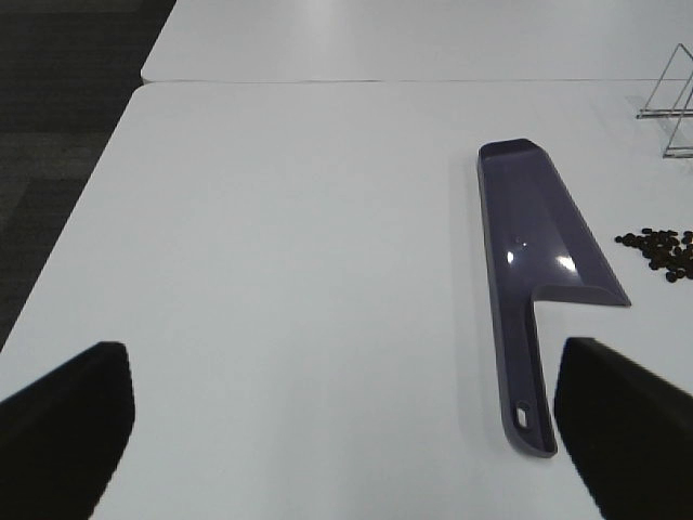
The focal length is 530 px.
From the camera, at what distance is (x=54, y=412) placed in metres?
0.090

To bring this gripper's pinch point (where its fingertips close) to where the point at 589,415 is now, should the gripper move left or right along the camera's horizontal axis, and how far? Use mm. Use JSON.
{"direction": "right", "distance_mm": 49}

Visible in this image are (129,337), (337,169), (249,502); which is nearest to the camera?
(249,502)

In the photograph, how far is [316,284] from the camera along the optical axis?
45.1 cm

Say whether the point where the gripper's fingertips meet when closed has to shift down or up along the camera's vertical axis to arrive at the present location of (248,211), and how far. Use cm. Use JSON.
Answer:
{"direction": "up", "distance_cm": 5.5}

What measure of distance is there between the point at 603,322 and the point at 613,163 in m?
0.206

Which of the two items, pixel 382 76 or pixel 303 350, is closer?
pixel 303 350

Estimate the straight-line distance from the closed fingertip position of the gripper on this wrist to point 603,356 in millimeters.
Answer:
54

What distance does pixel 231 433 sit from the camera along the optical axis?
1.197 feet

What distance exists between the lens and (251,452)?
1.169 ft

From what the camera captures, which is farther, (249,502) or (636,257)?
(636,257)

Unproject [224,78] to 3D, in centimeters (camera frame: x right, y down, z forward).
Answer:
(-14.9, -19.6, 66.6)

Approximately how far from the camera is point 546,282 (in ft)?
1.447

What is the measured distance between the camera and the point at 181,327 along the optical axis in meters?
0.423

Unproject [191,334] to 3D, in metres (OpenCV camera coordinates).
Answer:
(-0.120, 0.076, 0.418)

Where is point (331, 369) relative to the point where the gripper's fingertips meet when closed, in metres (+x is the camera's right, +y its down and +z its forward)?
(-0.009, 0.067, 0.276)

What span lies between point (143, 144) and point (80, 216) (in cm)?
11.3

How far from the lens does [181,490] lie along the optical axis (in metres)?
0.341

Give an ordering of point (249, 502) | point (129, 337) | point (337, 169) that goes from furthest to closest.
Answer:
point (337, 169) → point (129, 337) → point (249, 502)

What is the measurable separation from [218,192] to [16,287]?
1.214 metres

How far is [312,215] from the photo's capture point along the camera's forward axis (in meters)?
0.506

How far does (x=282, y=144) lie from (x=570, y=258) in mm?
310

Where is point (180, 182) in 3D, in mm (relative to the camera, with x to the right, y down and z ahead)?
(-165, -54, 538)

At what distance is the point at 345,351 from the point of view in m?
0.407

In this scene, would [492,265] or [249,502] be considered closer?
[249,502]

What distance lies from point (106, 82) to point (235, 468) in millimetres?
2105

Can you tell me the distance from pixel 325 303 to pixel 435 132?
25.7 centimetres
